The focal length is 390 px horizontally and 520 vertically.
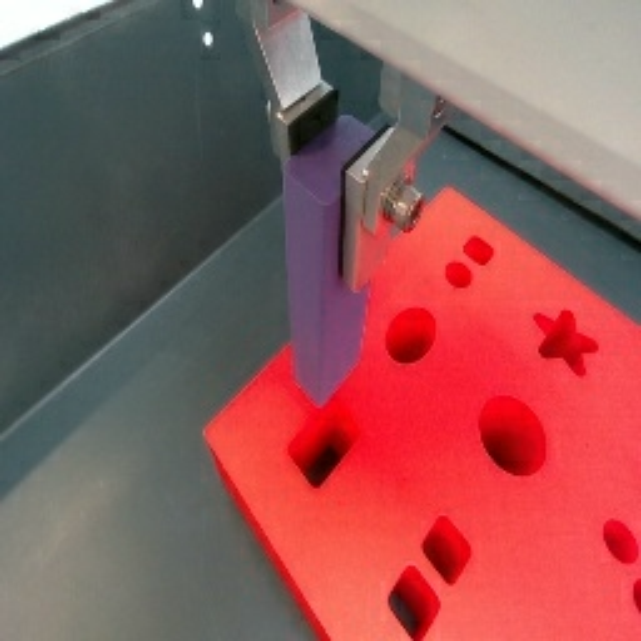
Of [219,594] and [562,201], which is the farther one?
[562,201]

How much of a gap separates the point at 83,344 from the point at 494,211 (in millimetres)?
358

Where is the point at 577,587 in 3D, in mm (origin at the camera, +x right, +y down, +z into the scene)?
(119, 91, 175)

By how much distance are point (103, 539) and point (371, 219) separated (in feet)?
0.721

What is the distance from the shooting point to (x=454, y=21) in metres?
0.068

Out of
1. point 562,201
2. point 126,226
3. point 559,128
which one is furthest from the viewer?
point 562,201

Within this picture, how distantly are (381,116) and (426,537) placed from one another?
1.141 ft

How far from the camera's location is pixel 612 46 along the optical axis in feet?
0.185

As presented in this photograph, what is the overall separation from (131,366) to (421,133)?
256 mm

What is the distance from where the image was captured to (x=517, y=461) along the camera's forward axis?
22.7 centimetres

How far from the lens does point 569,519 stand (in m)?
0.188

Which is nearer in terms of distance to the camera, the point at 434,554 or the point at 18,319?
the point at 434,554

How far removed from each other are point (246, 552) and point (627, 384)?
23.2 cm

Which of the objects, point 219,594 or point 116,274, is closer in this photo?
point 219,594

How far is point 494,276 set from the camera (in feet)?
0.853

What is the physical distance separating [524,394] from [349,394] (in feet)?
0.326

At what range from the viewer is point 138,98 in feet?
0.866

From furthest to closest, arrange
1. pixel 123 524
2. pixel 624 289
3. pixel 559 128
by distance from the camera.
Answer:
pixel 624 289, pixel 123 524, pixel 559 128

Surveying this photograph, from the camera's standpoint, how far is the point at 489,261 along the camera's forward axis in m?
0.267

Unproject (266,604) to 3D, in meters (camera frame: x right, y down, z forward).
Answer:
(-0.026, 0.119, 0.216)

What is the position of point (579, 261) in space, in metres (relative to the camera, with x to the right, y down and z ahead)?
(0.230, -0.038, 0.335)

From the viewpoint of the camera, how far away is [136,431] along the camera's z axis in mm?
264

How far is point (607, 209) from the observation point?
347 millimetres
